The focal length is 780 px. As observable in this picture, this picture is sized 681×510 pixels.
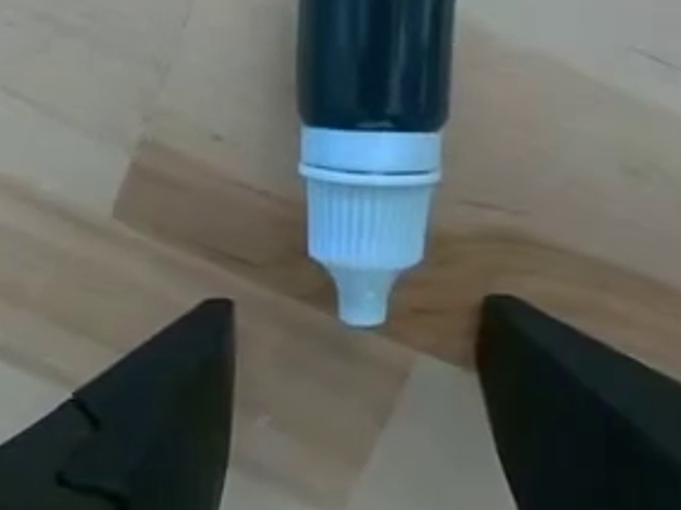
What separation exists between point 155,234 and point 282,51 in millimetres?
30

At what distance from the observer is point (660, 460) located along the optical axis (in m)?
0.067

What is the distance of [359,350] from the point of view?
0.110m

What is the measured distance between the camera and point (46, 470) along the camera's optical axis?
61 millimetres

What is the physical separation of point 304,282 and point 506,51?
0.040 meters

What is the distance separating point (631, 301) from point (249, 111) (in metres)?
0.057

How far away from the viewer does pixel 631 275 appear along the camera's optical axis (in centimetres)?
10.7

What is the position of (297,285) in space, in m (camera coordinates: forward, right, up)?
(0.108, -0.006, -0.004)

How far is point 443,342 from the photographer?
0.109 meters

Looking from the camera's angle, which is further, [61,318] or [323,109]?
[61,318]

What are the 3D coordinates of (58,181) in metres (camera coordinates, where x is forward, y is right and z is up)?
(0.105, -0.038, 0.010)

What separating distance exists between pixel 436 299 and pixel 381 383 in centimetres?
1.4

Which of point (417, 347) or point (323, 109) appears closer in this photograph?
point (323, 109)

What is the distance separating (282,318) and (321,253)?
0.060 feet

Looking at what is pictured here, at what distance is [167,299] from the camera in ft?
0.355

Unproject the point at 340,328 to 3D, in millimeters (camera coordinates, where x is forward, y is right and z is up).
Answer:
(109, 0, -10)

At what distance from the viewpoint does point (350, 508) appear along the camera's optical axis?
0.115 m

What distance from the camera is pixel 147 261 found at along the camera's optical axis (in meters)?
0.107

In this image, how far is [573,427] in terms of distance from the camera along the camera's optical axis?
0.082m
